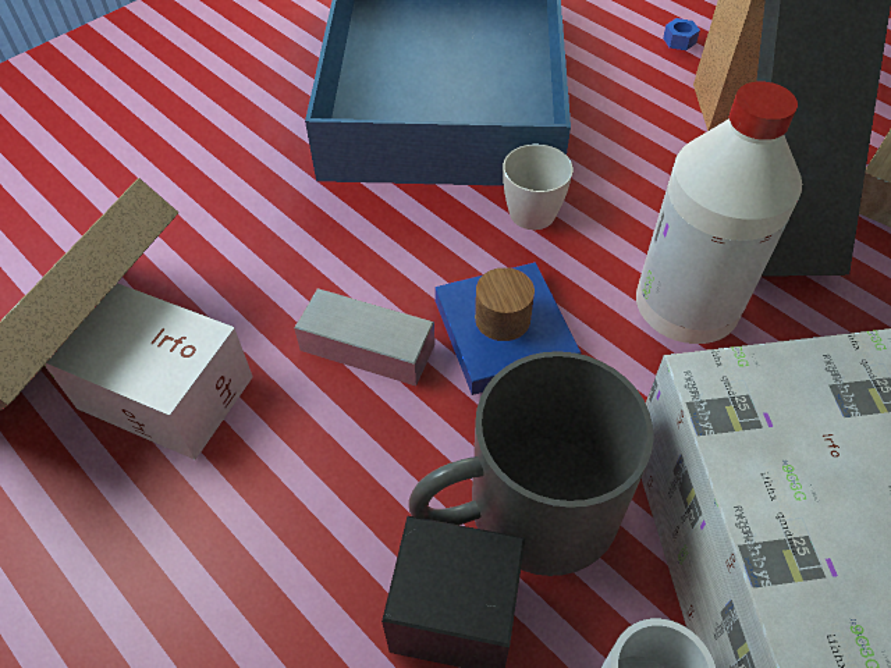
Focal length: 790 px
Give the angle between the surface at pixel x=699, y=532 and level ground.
approximately 90°
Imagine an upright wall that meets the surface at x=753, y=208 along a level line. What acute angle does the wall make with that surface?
approximately 33°
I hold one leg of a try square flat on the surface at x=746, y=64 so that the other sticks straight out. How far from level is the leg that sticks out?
approximately 0°
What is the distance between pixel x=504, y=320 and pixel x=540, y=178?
approximately 15.0cm
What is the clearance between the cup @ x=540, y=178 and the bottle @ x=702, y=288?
approximately 7.1cm
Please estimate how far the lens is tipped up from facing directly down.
approximately 36°
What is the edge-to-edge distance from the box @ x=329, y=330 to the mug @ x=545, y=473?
approximately 6.6cm
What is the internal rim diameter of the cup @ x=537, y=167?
approximately 4.6cm
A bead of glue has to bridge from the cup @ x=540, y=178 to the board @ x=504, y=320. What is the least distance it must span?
approximately 4.0cm
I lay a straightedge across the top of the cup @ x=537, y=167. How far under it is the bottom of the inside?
approximately 3.7cm
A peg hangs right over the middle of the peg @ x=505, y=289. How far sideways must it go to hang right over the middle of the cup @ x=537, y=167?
approximately 11.2cm
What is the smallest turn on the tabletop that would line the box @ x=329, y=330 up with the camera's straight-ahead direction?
approximately 69°
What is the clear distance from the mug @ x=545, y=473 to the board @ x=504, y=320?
approximately 3.8cm
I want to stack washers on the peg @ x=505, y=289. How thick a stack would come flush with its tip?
approximately 2.9cm
